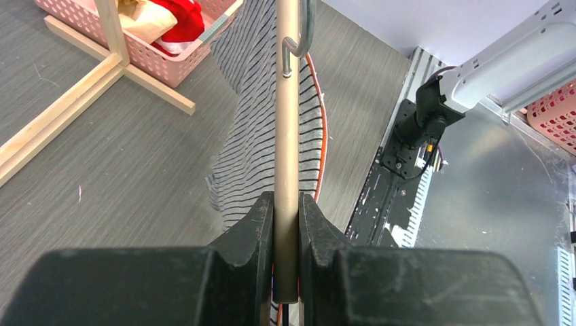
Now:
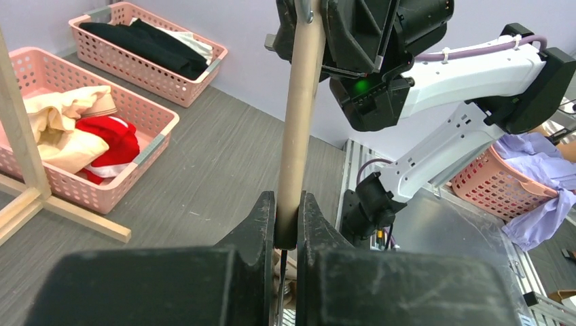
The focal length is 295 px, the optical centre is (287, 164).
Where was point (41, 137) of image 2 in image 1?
[119, 7]
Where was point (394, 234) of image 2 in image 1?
[444, 150]
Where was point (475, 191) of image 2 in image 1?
[553, 122]
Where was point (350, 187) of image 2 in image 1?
[409, 97]
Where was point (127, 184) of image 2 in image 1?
[192, 62]
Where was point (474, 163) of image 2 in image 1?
[564, 89]
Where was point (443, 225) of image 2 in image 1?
[502, 152]
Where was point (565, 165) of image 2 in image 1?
out of view
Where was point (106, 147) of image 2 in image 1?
[175, 21]
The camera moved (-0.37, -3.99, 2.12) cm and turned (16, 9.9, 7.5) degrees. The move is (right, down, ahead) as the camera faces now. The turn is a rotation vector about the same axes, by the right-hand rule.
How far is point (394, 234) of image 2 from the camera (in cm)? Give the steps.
Same point in image 1: (444, 150)
Lens distortion: small
With the camera's turn undone = (444, 150) rotated by (-16, -9.9, -7.5) degrees = (388, 215)
Disparity in y = 215 - 234 = -19 px
Pixels from centre = 215 - 164 = 51 px
Depth = (focal length · move down - pixels from centre · move ahead) / disparity = (295 · (-3.99) - 51 · 2.12) / (-19) = (-1177.05 - 108.12) / (-19) = -1285.17 / (-19) = 67.6 cm
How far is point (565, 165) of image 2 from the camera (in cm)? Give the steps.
Same point in image 1: out of view, so can't triangulate
Depth by eye ≈ 79.6 cm
